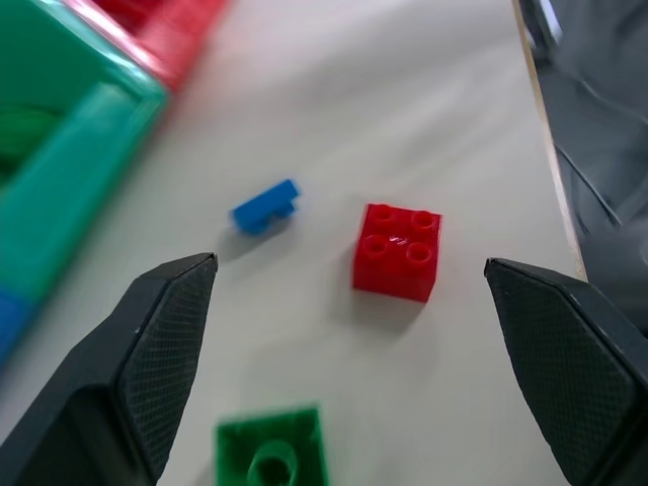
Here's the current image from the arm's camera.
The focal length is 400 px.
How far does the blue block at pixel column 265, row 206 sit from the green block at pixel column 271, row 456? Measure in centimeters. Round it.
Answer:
approx. 10 cm
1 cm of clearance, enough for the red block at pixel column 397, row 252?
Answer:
no
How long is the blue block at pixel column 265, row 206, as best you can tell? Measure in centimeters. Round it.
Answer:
approx. 3 cm
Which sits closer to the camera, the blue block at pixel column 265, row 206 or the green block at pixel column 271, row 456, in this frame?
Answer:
the green block
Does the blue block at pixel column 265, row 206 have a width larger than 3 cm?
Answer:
no
